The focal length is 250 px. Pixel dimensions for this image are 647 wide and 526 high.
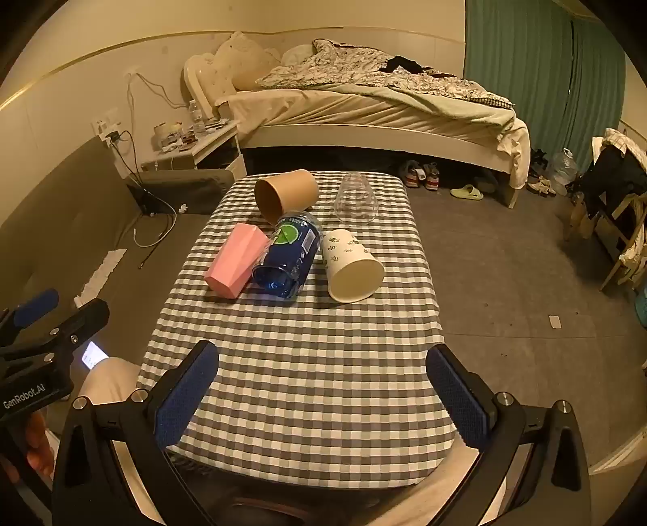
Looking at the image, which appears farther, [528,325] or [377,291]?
[528,325]

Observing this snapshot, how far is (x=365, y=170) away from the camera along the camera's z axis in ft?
5.170

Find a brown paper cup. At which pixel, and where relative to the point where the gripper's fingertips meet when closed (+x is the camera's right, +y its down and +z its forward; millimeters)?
(285, 194), offset (-62, -159, 250)

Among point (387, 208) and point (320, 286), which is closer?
point (320, 286)

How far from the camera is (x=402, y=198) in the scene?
0.474m

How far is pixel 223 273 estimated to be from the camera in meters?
0.303

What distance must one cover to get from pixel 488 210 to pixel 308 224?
1471mm

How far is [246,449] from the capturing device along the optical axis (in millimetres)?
204

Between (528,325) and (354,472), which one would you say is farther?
(528,325)

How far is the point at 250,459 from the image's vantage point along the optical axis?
19.7cm

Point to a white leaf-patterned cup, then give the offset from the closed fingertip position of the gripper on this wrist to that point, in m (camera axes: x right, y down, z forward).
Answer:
[352, 265], offset (0.031, -0.043, 0.150)

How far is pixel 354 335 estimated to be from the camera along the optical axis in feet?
0.956

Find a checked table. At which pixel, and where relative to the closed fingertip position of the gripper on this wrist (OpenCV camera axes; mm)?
(307, 384), offset (-19, 87, 125)

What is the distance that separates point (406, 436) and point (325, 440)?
0.084 meters

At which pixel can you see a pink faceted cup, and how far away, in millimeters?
[237, 261], 314 millimeters

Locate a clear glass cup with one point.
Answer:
(355, 198)

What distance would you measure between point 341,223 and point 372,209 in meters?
0.071

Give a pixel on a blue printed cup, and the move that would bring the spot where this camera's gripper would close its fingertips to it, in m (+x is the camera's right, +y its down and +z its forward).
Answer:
[288, 255], offset (-0.043, -0.057, 0.171)

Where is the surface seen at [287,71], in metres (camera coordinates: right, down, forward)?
(-0.239, -1.320, 1.236)

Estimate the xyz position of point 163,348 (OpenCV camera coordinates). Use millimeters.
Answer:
(-221, 105, 281)

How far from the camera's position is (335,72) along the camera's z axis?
3.896ft

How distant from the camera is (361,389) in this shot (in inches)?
9.74

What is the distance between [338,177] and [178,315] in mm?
429
